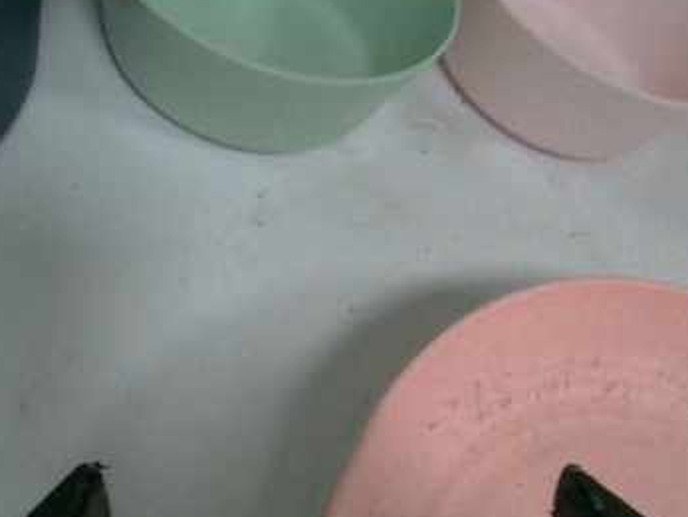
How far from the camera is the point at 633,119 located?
29.5cm

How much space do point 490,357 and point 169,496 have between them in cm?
9.0

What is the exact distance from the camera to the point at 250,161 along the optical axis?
0.839ft

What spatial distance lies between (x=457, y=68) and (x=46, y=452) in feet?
0.686

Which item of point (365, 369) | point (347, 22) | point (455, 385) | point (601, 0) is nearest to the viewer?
point (455, 385)

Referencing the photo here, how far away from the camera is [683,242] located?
31.5 centimetres

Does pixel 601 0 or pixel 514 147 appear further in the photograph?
pixel 601 0

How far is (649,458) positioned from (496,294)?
6.5cm

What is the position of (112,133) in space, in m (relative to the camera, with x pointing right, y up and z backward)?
(-0.072, 0.039, -0.241)

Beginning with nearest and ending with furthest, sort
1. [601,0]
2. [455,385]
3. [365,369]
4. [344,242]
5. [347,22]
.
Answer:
[455,385]
[365,369]
[344,242]
[347,22]
[601,0]

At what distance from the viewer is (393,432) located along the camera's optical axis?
0.601 feet

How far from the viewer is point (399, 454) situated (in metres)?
0.187

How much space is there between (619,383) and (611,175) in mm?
108

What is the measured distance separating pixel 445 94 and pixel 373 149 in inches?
1.96

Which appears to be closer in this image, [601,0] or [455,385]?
[455,385]

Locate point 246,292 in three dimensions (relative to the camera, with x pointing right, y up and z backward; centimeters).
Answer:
(-2.8, -1.0, -22.6)

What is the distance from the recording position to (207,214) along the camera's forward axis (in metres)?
0.237

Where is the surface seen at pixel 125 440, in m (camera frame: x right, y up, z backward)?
(-0.053, -0.045, -0.187)

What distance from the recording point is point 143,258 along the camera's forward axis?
22.0 centimetres

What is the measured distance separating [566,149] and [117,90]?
0.542 feet

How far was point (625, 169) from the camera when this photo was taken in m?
0.328

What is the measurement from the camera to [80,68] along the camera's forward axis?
9.86 inches

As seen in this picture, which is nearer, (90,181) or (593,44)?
(90,181)
